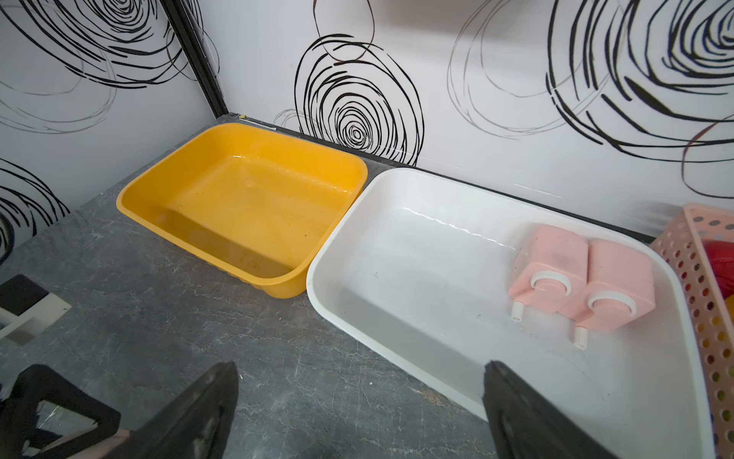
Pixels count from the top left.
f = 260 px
Operator: In which direction and by how much should the end effector translate sideways to align with the white plastic tub at pixel (417,286)?
Robot: right by 7.7 cm
Operator: The yellow plastic tub at pixel (246,206) sits on which side of the fingers, left or right?
Robot: left
Operator: What forward distance along the tool axis separates the fingertips from the white plastic tub at pixel (417,286)?
Robot: roughly 21.8 cm
Operator: In the approach direction, what's the distance between the fingertips and the yellow plastic tub at pixel (246,206)?
Robot: roughly 36.8 cm
